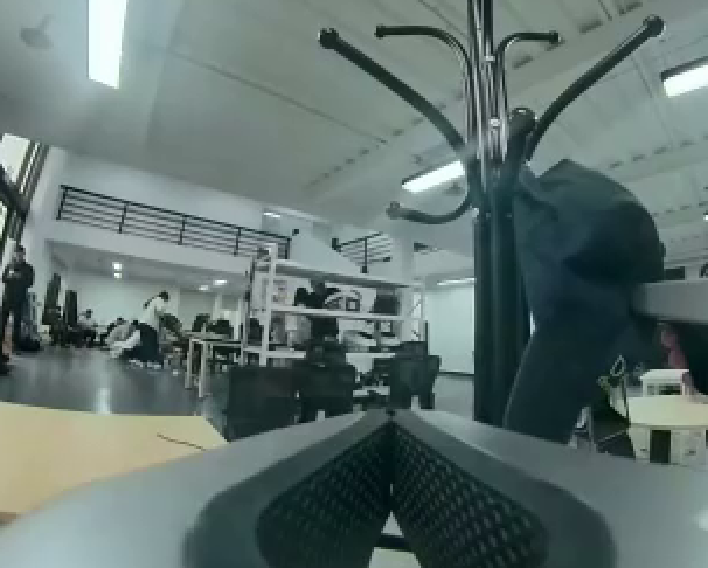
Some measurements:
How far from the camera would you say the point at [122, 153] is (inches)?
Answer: The camera is 121 inches from the point at [122, 153].
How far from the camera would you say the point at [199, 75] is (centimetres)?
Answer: The point at [199, 75] sits about 214 centimetres away.
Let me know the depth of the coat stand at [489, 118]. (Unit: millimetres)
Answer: 332 millimetres, roughly.
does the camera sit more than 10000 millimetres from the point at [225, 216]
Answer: No.
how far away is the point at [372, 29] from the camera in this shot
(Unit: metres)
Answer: Close to 1.68 metres.
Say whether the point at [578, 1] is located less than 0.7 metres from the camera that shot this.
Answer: No.
